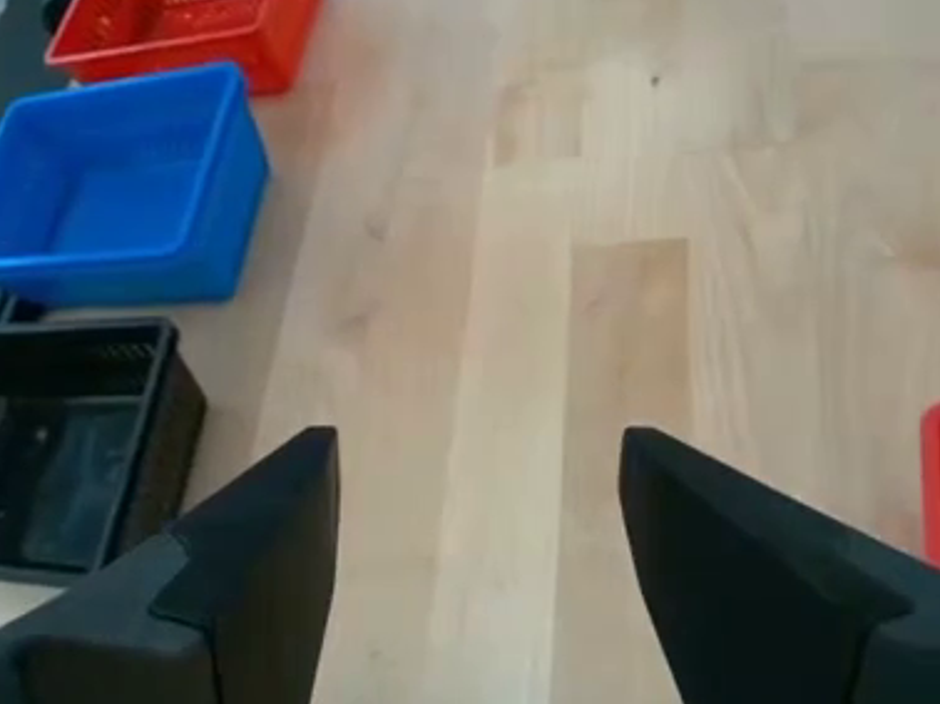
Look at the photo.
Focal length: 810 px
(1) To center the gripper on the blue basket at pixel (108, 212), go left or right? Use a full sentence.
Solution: Relative to the gripper, the blue basket at pixel (108, 212) is on the left.
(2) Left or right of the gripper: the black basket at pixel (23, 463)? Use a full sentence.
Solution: To center on the black basket at pixel (23, 463), the arm must translate left.
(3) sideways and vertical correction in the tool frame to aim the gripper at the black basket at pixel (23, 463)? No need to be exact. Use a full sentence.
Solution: Aligning the claw with the black basket at pixel (23, 463) in the tool frame takes 20 cm to the left and 14 cm down.
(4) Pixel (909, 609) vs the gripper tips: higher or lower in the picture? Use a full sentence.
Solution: In the picture, pixel (909, 609) appears lower than the gripper tips.
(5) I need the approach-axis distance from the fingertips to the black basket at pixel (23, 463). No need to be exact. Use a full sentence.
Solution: The along-axis distance from the fingertips to the black basket at pixel (23, 463) works out to 25 cm.
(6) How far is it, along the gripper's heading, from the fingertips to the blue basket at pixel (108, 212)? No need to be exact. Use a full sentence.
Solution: Only counting the approach direction, the blue basket at pixel (108, 212) is forward of the fingertip plane by 36 cm.
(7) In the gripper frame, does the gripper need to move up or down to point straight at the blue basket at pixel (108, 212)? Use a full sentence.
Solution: In the gripper's own frame, pointing straight at the blue basket at pixel (108, 212) requires the gripper to move down.
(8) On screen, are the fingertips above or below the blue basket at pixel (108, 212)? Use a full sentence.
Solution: In the image, the fingertips are below the blue basket at pixel (108, 212).
